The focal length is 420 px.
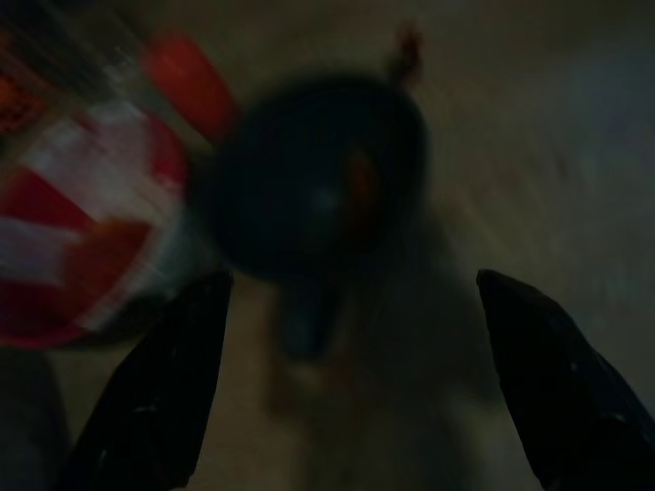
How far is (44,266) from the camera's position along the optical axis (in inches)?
9.40

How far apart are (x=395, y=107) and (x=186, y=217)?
0.354 ft

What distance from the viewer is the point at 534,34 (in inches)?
9.60

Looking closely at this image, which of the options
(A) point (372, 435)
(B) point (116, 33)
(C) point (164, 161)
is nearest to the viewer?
(A) point (372, 435)

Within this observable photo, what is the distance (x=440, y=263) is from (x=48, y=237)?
22.7 centimetres

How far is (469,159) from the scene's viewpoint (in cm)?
22.1

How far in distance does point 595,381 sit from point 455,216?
0.148 metres

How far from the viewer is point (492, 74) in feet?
0.791

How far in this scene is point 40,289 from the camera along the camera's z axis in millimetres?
227

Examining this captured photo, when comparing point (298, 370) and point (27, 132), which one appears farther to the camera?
point (27, 132)

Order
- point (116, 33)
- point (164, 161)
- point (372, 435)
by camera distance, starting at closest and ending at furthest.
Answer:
point (372, 435) → point (164, 161) → point (116, 33)

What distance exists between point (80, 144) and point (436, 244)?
0.209 metres

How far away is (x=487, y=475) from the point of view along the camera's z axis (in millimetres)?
154

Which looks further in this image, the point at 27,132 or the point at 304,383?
the point at 27,132

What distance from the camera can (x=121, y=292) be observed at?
0.177 metres

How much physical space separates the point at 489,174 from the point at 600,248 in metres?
0.061

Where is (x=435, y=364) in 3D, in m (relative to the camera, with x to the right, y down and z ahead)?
(0.044, 0.053, 0.179)

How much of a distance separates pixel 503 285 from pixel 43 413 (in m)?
0.253

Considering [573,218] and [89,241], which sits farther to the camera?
[89,241]

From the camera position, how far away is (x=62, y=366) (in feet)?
0.800

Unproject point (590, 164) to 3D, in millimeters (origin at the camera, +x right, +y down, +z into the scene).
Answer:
(124, -37, 199)

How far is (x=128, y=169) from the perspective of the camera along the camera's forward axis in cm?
24.3

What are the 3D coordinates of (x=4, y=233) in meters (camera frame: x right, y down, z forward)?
(-0.185, -0.004, 0.233)
